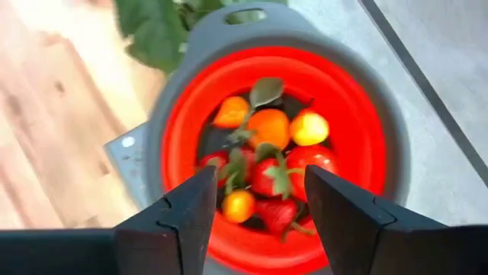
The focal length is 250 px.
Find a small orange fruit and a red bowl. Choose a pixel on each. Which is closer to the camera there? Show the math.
Small orange fruit: pixel (268, 123), depth ≈ 22.7 cm
Red bowl: pixel (249, 250), depth ≈ 19.9 cm
Comparison: 19.9 < 22.7
Answer: red bowl
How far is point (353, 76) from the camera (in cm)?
21.0
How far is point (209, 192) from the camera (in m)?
0.090
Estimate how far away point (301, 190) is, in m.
0.216
